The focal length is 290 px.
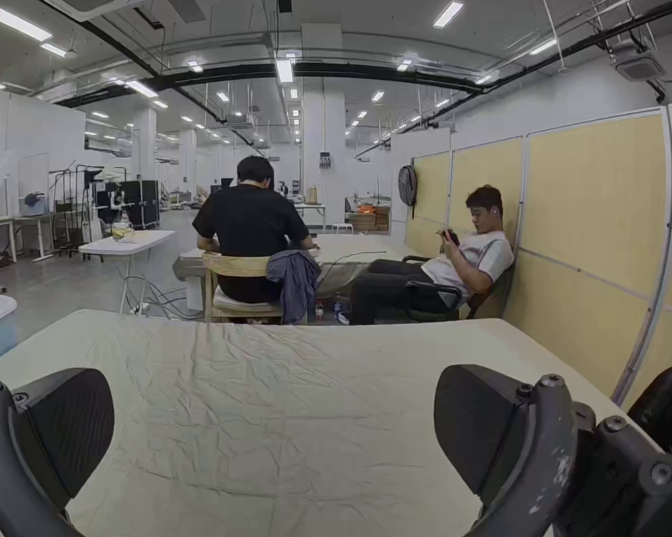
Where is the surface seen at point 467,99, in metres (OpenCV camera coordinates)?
(3.866, -4.417, 6.591)

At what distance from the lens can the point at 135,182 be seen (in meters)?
5.219

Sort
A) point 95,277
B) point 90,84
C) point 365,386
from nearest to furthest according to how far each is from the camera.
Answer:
point 365,386, point 95,277, point 90,84

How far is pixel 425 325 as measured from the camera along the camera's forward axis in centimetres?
119.6

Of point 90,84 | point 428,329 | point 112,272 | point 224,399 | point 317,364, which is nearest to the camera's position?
point 224,399

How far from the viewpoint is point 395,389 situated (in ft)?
2.605

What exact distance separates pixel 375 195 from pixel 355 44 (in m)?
4.090

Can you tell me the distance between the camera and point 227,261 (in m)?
1.257

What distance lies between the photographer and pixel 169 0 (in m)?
3.345

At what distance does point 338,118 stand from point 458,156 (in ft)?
15.567

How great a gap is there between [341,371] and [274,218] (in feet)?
2.538

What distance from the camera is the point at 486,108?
7.021 meters

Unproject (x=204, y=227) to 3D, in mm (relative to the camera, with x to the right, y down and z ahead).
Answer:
(-655, -197, 1319)

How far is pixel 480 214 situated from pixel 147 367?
5.797 ft

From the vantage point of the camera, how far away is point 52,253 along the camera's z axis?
316.8 centimetres

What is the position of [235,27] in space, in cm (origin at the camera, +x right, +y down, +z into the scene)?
(-216.9, -579.2, 491.8)

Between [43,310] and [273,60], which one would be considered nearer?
[43,310]

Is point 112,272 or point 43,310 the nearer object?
point 43,310

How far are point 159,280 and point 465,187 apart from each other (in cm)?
328.4

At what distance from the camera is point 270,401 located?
708mm

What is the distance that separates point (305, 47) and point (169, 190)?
5.381 metres

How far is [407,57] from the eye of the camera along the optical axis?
5690 mm
